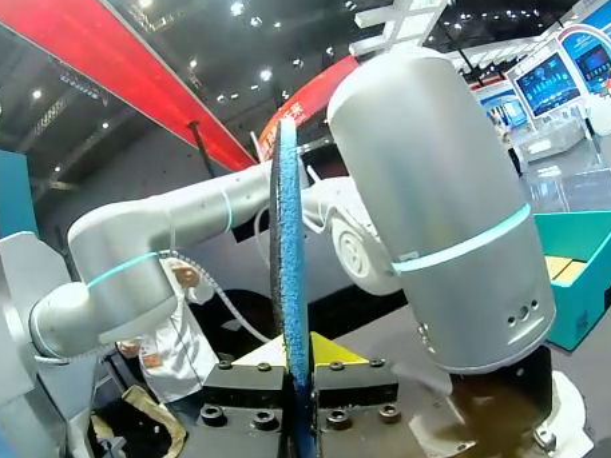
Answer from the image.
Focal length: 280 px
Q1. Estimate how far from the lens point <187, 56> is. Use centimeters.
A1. Its depth is about 472.3 centimeters.

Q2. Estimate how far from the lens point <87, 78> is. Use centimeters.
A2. Its depth is about 361.0 centimeters.

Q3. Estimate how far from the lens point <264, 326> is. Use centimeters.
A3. Its depth is about 252.5 centimeters.

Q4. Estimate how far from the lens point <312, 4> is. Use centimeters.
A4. Its depth is about 453.3 centimeters.

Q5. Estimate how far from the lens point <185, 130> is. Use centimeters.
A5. Its depth is about 601.3 centimeters.

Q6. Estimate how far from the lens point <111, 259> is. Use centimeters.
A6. Its depth is about 30.5 centimeters.

